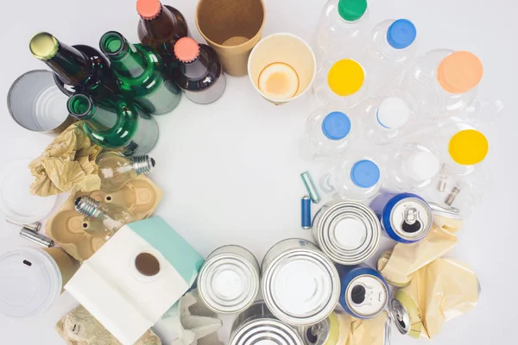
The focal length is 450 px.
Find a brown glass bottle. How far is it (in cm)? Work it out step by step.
Location: (75, 66)
Opposite edges: (30, 40), (117, 91)
Span in the image = √((117 - 30)² + (91 - 40)²) = 101 px
Physical span ≈ 11.7 cm
Depth = focal length × physical span / span in the image = 450 × 11.7 / 101 = 52.1 cm
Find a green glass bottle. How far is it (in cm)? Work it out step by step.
Location: (115, 123)
Opposite edges: (68, 102), (155, 142)
Span in the image = √((155 - 68)² + (142 - 102)²) = 96 px
Physical span ≈ 11.8 cm
Depth = focal length × physical span / span in the image = 450 × 11.8 / 96 = 55.3 cm
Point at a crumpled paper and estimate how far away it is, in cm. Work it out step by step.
Location: (419, 252)
Opposite edges: (383, 276), (461, 222)
Span in the image = √((461 - 383)² + (276 - 222)²) = 95 px
Physical span ≈ 12.9 cm
Depth = focal length × physical span / span in the image = 450 × 12.9 / 95 = 61.1 cm
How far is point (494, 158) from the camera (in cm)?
65.8
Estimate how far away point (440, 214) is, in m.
0.618
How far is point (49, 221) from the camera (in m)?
0.630
